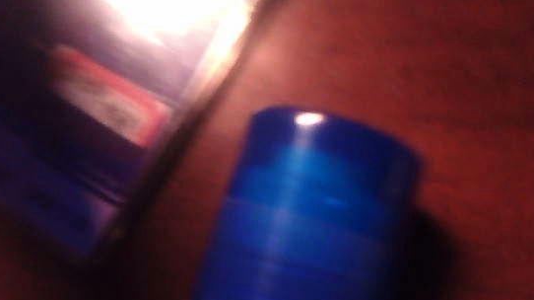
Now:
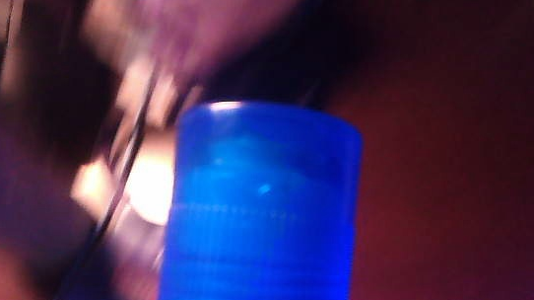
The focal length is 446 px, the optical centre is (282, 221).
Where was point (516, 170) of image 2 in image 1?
out of view
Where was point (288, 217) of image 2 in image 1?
moved
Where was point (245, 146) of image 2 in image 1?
moved
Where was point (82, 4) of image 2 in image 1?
out of view
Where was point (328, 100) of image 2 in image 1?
out of view
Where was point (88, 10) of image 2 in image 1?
out of view
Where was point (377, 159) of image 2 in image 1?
out of view
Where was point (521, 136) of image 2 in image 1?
out of view
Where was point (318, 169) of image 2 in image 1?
moved
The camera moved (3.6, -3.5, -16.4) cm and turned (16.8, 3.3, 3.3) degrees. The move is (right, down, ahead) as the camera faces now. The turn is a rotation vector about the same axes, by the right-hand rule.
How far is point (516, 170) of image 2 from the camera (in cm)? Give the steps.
Same point in image 1: out of view, so can't triangulate
Estimated depth ≈ 29.2 cm
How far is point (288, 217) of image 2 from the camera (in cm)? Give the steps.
Same point in image 1: it moved, so can't triangulate
Estimated depth ≈ 7.2 cm
